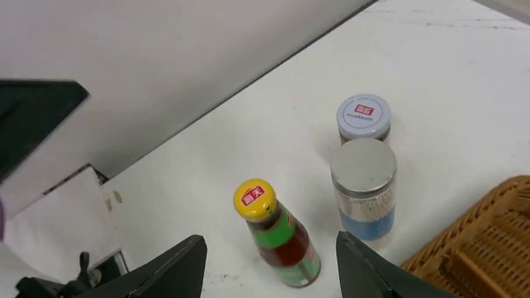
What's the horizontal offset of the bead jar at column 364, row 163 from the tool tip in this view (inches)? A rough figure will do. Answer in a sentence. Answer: It's 3 inches to the right.
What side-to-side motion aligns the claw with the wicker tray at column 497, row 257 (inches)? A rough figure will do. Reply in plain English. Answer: 9 inches to the right to line up with the wicker tray.
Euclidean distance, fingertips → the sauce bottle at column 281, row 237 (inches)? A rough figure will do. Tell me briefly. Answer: roughly 6 inches
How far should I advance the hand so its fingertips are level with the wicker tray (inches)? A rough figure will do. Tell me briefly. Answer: 4 inches forward.
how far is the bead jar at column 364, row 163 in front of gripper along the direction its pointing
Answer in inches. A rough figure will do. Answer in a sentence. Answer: I'd say 5 inches.
